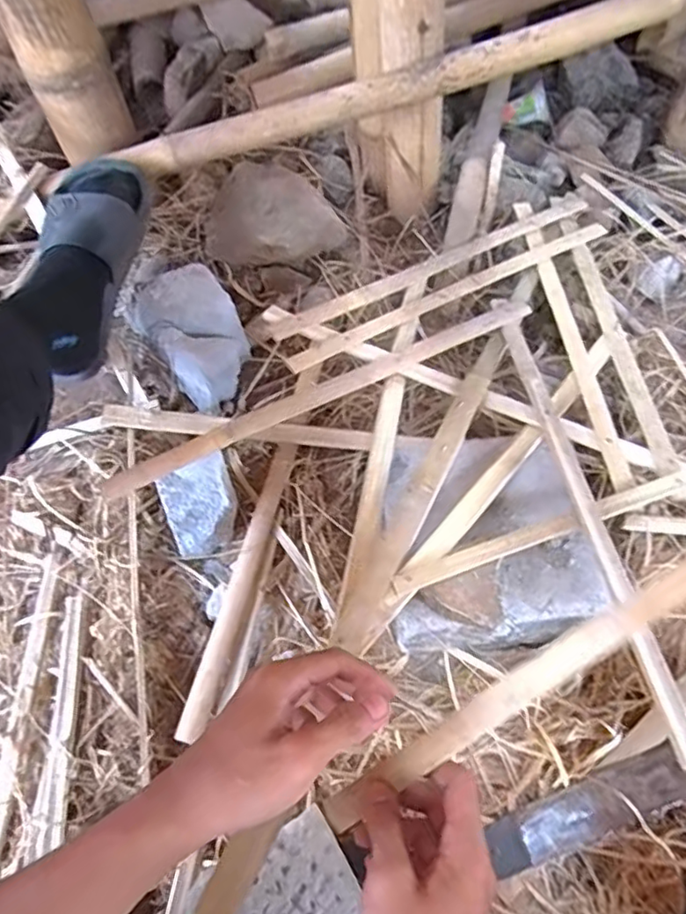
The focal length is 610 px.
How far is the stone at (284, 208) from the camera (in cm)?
86.2
